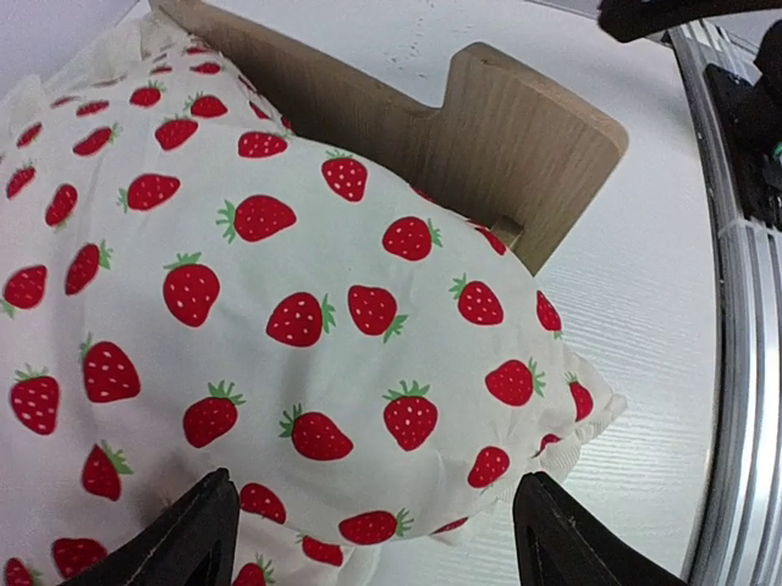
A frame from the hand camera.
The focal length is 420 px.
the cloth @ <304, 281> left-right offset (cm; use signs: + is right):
-2.1
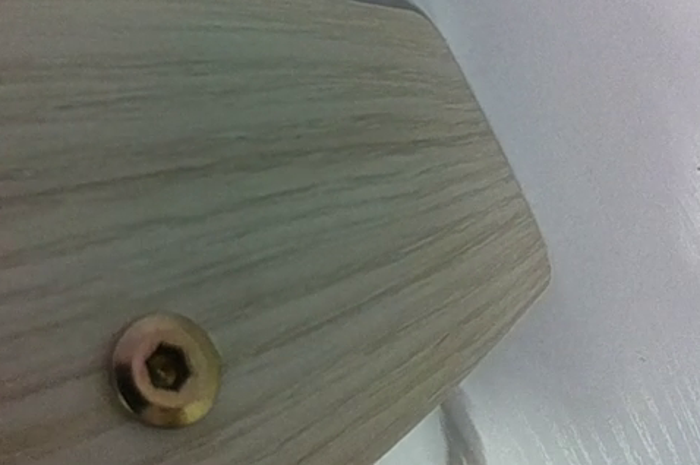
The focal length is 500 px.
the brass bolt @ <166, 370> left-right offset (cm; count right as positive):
-1.6
